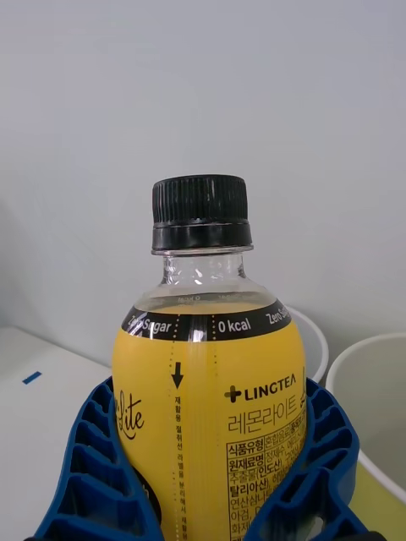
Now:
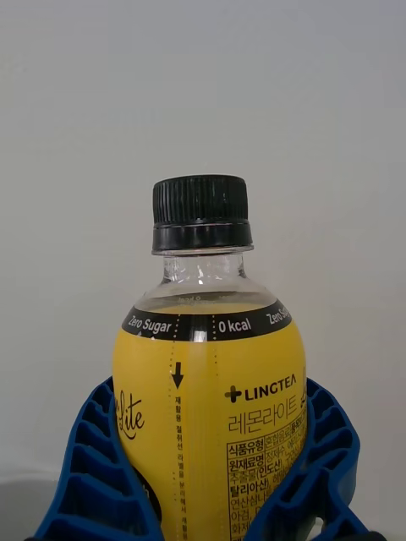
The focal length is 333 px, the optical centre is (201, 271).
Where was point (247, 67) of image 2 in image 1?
out of view
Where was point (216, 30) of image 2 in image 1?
out of view
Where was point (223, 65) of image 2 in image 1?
out of view
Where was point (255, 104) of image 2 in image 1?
out of view
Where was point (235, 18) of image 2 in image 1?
out of view
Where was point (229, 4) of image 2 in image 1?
out of view
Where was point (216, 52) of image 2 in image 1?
out of view
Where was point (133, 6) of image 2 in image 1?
out of view
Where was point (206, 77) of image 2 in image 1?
out of view
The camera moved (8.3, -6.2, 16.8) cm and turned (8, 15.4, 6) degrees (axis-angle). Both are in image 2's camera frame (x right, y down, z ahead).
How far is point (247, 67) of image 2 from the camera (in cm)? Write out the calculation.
Same point in image 1: out of view, so can't triangulate
Depth by eye ≈ 22.0 cm
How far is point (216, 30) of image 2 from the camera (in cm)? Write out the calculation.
Same point in image 1: out of view, so can't triangulate
Depth by eye ≈ 22.1 cm
